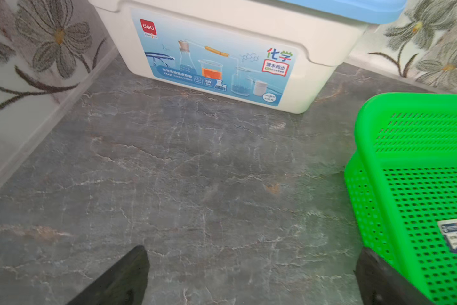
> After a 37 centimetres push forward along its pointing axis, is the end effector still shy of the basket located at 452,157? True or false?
False.
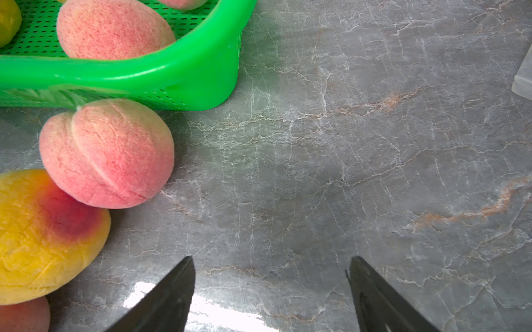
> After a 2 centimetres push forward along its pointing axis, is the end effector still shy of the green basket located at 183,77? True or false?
True.
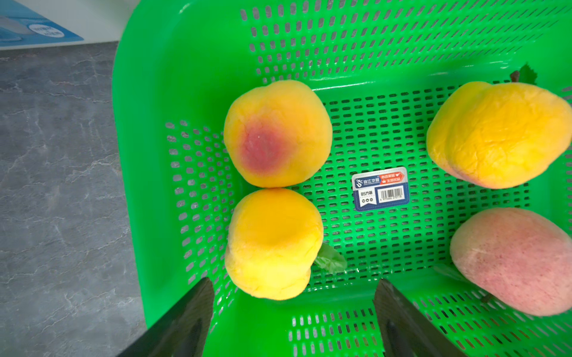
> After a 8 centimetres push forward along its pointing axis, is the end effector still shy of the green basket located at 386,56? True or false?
True.
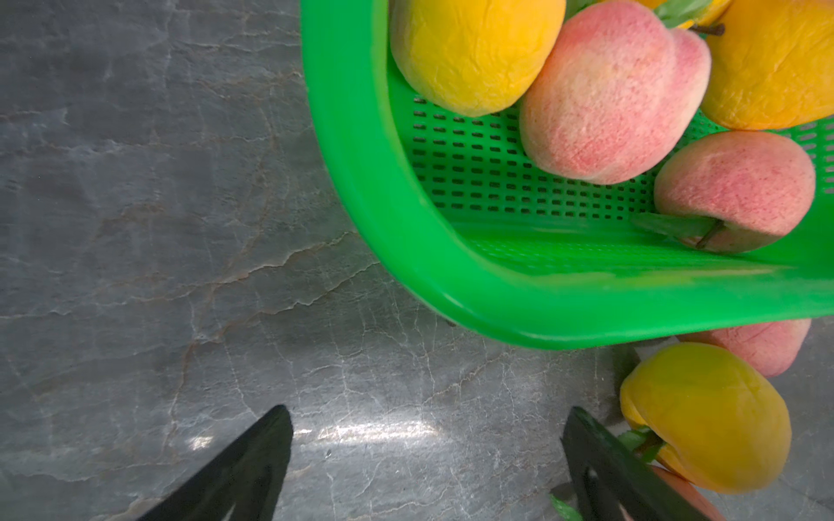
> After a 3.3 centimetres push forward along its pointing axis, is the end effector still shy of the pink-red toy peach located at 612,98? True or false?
True.
